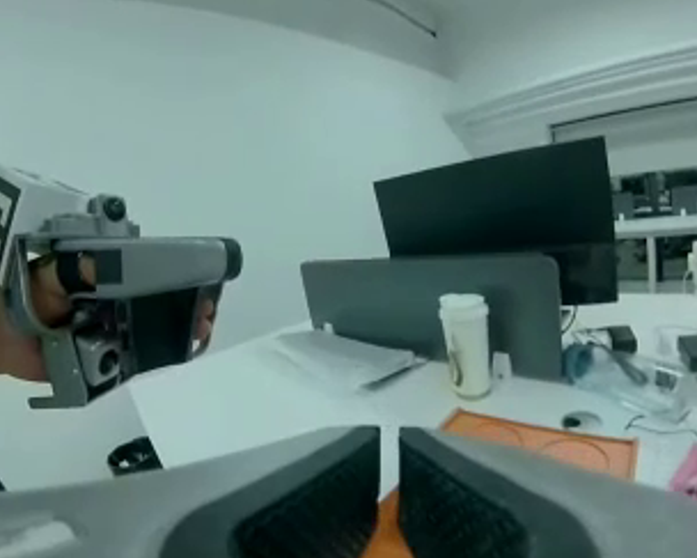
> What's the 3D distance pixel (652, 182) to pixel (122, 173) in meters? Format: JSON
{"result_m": 4.13}
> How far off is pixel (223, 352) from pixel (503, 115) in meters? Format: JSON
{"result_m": 3.38}
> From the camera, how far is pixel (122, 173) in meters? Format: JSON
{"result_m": 1.47}
